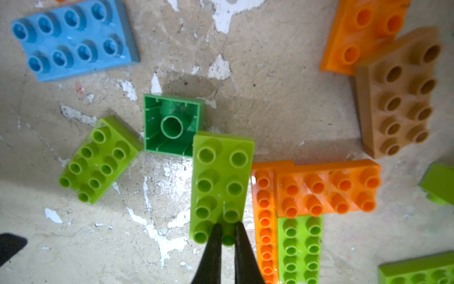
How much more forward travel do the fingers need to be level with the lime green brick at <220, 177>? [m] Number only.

0.006

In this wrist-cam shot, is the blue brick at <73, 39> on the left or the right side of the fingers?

left

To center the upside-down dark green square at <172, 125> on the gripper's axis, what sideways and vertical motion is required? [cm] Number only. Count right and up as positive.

[-3.4, 5.2]

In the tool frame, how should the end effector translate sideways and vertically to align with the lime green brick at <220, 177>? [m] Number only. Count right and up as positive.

[-0.003, 0.034]

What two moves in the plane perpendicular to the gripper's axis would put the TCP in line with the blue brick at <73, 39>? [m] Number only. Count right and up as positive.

[-0.089, 0.096]

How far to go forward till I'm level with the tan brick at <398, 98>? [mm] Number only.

23

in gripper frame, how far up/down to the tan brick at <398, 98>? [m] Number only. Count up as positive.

0.069

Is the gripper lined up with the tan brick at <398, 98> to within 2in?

No

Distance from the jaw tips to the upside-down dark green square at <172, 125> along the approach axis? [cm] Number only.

2.9

